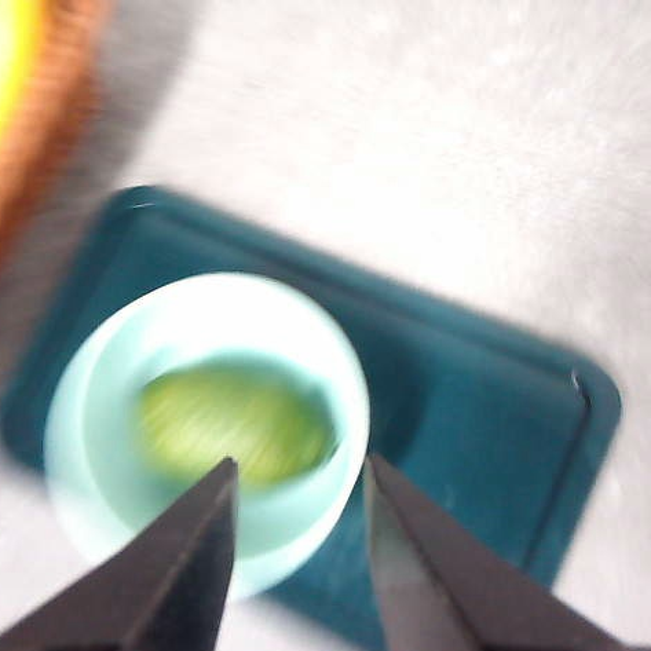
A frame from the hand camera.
- Output the position of the avocado minus the position of the fingertips, along camera axes x right, y up, z backward, in cm.
= [-2.5, -0.7, -11.5]
